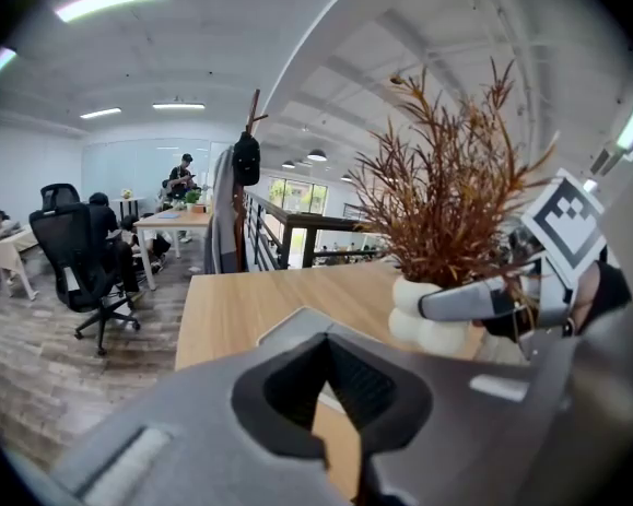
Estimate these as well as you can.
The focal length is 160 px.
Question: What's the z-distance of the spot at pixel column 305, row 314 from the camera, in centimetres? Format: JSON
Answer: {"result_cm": 49.6}

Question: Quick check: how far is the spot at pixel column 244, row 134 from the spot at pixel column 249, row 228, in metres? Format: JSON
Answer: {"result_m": 2.333}

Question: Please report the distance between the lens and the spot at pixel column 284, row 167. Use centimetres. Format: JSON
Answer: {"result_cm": 525.1}

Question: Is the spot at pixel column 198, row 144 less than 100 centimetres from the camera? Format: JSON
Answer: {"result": false}

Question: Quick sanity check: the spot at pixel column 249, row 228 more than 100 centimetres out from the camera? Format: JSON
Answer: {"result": true}

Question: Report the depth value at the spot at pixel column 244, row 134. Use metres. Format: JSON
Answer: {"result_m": 0.688}

